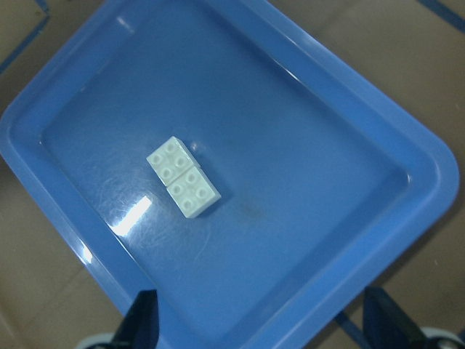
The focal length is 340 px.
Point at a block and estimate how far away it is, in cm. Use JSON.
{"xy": [192, 192], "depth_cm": 28.3}
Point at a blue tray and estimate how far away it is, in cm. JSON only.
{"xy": [330, 178], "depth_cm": 27.8}
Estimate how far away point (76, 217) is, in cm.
30.5
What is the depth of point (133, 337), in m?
0.110
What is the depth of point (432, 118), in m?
0.269
